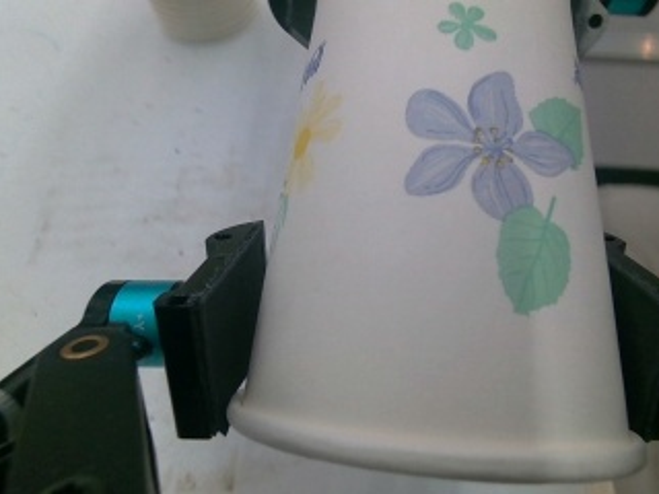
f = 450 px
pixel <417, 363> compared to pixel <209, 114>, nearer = pixel <417, 363>
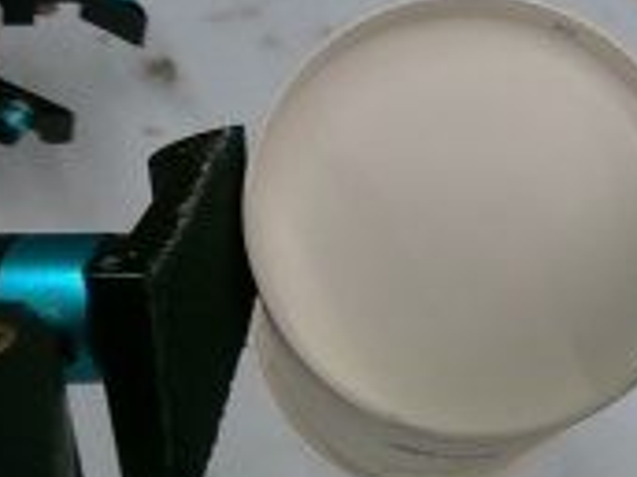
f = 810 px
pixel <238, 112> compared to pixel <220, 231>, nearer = pixel <220, 231>
